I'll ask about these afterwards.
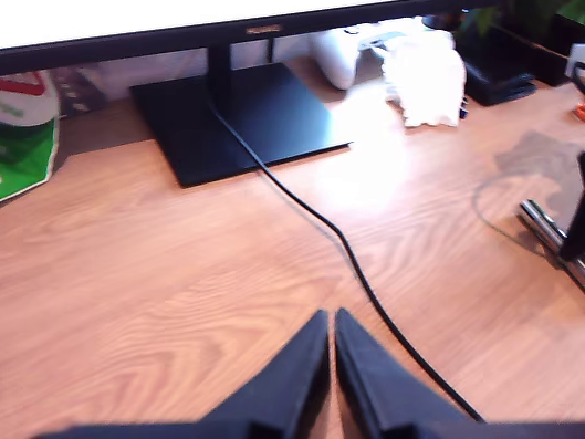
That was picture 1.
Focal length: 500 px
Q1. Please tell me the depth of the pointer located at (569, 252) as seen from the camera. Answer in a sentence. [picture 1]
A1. Along the camera's viewing axis, the pointer located at (569, 252) is 0.382 metres out.

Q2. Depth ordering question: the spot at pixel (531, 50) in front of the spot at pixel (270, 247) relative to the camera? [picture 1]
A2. No.

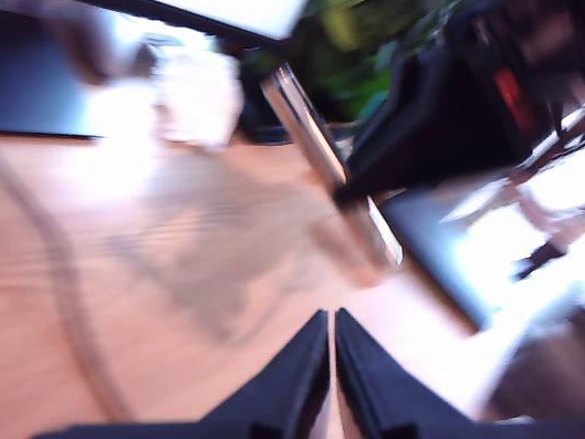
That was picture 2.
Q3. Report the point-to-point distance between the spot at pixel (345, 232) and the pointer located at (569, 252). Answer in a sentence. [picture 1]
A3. The distance of the spot at pixel (345, 232) from the pointer located at (569, 252) is about 0.176 metres.

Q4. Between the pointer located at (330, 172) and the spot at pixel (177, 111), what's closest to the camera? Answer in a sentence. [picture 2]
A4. Between the spot at pixel (177, 111) and the pointer located at (330, 172), the nearer to the camera turns out to be the pointer located at (330, 172).

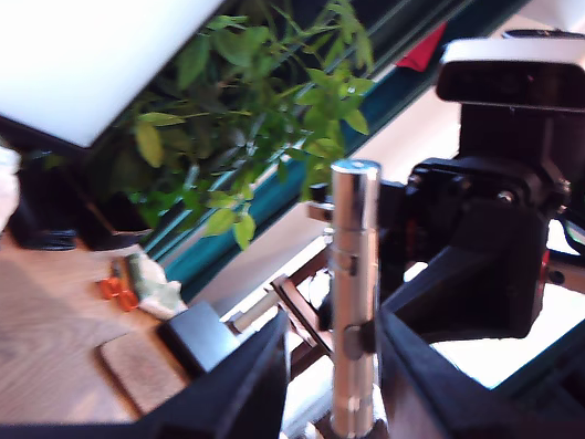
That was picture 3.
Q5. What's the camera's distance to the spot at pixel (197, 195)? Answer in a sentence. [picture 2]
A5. In camera coordinates, the spot at pixel (197, 195) has a depth of 0.503 metres.

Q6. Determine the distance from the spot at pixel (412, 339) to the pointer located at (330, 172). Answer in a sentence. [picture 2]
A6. The 3D distance between the spot at pixel (412, 339) and the pointer located at (330, 172) comes to 0.360 metres.

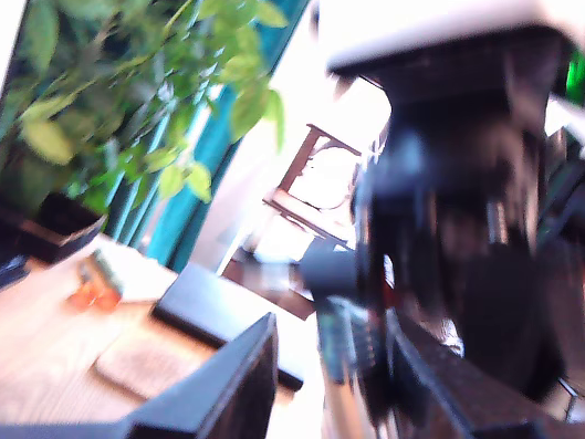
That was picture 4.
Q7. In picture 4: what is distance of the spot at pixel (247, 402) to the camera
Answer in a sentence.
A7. The spot at pixel (247, 402) sits 0.101 metres from the camera.

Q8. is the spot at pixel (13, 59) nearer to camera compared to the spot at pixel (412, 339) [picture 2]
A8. Yes.

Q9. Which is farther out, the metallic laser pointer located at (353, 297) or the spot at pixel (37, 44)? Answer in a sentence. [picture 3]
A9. Seen from the camera, of the metallic laser pointer located at (353, 297) and the spot at pixel (37, 44) the further one is the spot at pixel (37, 44).

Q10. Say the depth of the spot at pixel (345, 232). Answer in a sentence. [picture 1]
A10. From the lens, the spot at pixel (345, 232) is about 0.423 metres away.

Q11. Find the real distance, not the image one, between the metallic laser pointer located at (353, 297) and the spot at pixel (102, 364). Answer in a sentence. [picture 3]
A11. The metallic laser pointer located at (353, 297) and the spot at pixel (102, 364) are 0.441 metres apart.

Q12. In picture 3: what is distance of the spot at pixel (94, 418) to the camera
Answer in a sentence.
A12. The spot at pixel (94, 418) sits 0.472 metres from the camera.

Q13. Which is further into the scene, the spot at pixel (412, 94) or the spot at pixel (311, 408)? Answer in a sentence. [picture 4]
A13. Comparing the spot at pixel (412, 94) with the spot at pixel (311, 408), the object at greater depth is the spot at pixel (311, 408).

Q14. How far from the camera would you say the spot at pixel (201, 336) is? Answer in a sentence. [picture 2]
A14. The depth of the spot at pixel (201, 336) is 0.386 metres.

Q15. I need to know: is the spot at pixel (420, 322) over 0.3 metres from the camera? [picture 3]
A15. No.

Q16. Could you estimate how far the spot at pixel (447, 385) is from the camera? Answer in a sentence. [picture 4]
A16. From where the picture was taken, the spot at pixel (447, 385) is about 0.089 metres away.

